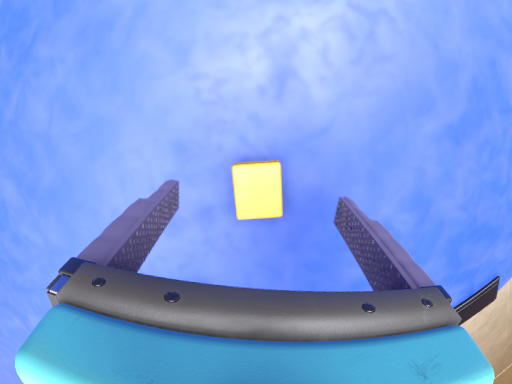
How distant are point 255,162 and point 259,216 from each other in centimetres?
5.2

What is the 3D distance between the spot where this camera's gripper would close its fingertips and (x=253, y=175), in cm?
4.0

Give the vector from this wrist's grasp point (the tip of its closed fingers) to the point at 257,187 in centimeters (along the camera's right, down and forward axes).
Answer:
(-0.1, -1.3, 3.5)

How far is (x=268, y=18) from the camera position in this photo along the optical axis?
20.4 cm

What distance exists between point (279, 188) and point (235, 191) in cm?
4.1

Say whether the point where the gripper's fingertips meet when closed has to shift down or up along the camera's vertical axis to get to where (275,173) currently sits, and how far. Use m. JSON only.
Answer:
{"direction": "up", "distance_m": 0.025}

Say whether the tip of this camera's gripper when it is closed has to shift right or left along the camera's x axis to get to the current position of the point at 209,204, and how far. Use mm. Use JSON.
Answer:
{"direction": "left", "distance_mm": 49}

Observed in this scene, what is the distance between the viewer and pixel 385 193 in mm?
261

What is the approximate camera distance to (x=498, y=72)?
0.208 metres

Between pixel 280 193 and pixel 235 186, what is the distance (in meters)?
0.043

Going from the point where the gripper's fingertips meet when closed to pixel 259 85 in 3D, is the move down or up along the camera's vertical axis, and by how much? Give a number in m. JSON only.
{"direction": "up", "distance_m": 0.105}

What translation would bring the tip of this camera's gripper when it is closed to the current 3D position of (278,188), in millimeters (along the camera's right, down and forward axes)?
(19, -12, 36)

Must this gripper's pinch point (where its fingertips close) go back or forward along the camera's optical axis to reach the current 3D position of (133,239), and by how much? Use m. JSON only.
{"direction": "back", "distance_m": 0.089}

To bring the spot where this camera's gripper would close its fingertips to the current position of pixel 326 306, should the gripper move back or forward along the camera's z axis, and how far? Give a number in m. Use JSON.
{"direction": "back", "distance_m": 0.138}

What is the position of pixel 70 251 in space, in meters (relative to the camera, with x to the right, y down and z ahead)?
(-0.249, 0.080, 0.286)

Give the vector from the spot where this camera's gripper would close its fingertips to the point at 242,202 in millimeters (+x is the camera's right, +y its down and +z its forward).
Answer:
(-15, 2, 40)

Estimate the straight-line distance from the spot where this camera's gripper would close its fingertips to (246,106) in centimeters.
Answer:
9.1

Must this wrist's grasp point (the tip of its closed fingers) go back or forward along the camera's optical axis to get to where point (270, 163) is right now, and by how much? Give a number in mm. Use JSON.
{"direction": "forward", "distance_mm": 29}

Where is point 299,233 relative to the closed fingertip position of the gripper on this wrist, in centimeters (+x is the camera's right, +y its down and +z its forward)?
(4.4, 3.6, 6.8)

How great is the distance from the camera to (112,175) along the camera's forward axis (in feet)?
0.828
